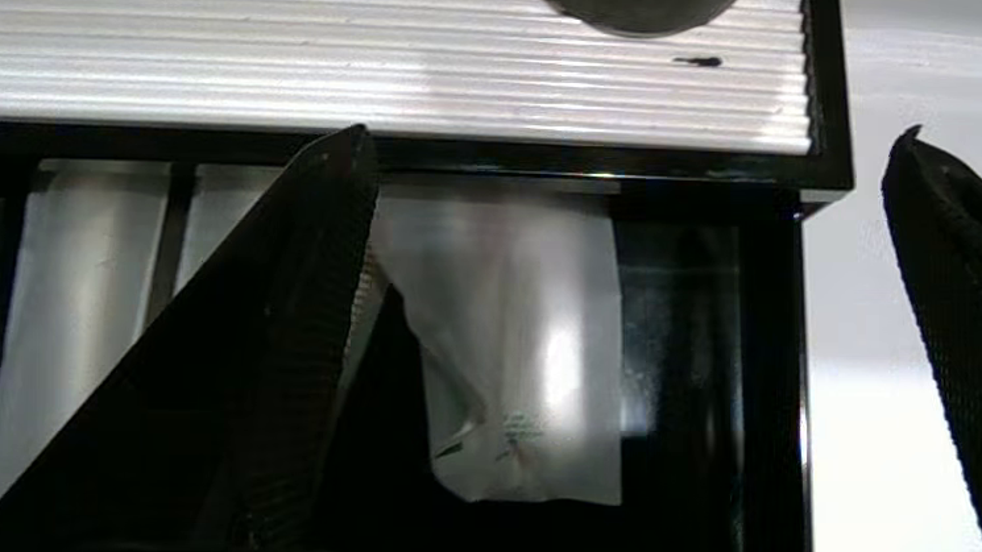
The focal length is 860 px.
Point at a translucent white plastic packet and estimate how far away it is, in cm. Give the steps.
Location: (493, 258)
Edge pixels: (421, 345), (621, 347)
Span in pixels = √((621 − 421)² + (347 − 345)²) = 200 px
True span ≈ 4.9 cm
Distance = focal length × true span ÷ span in pixels = 860 × 4.9 ÷ 200 = 21.1 cm
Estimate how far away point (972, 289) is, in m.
0.096
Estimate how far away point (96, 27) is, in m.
0.180
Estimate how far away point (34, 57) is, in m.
0.178
